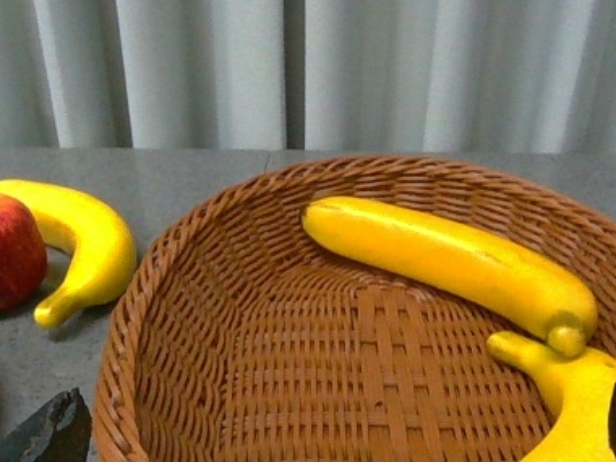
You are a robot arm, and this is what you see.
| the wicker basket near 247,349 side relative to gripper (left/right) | left |
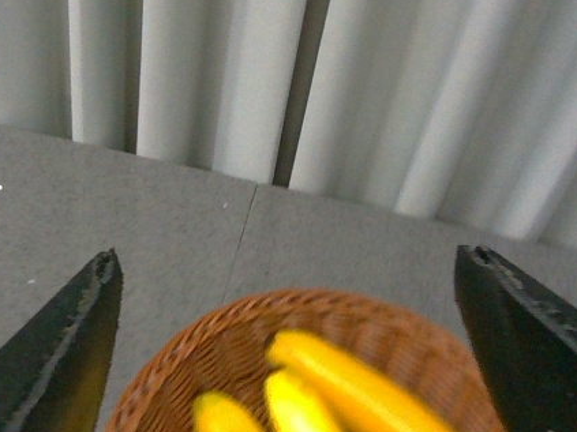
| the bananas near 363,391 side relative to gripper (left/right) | right |
